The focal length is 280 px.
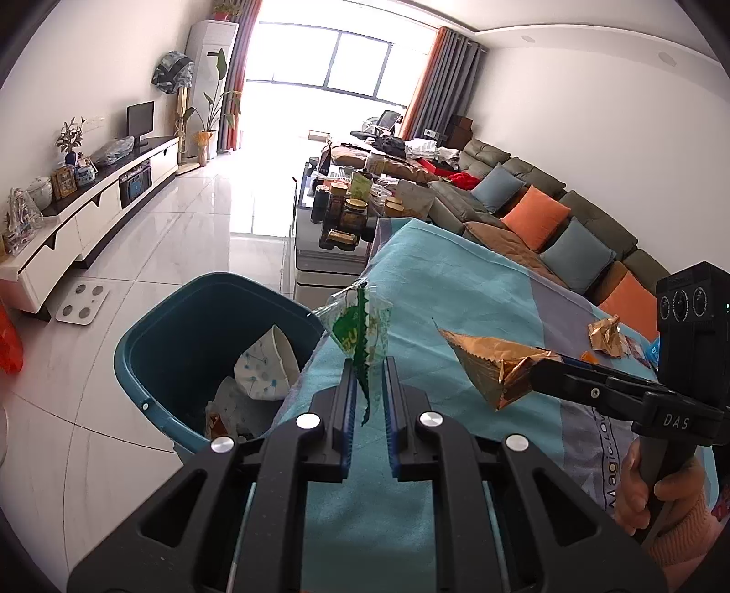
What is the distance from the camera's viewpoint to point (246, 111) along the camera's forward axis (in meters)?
3.38

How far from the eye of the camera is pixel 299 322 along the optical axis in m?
0.31

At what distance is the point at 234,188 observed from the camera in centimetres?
210.4

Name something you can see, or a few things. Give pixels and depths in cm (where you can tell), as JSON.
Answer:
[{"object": "green-and-clear wrapper", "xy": [358, 326]}, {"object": "blue bin", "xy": [150, 365], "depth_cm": 22.9}]

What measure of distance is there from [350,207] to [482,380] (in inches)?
37.47

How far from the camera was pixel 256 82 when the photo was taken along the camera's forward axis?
3212 mm

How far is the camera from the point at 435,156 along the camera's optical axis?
8.434 ft

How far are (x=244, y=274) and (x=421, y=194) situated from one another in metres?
0.94

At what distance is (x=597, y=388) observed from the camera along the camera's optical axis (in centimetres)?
9.9

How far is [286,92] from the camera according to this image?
11.430ft

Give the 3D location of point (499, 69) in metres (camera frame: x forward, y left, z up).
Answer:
(2.308, -1.590, 2.723)

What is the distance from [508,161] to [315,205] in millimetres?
1960

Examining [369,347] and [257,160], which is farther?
[257,160]

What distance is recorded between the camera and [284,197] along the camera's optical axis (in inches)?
85.02

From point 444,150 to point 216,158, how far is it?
256.4 centimetres

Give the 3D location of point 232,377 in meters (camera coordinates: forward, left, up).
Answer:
(0.353, 0.195, -0.121)

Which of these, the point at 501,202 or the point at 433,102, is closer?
the point at 501,202

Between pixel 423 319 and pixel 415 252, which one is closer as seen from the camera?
pixel 423 319
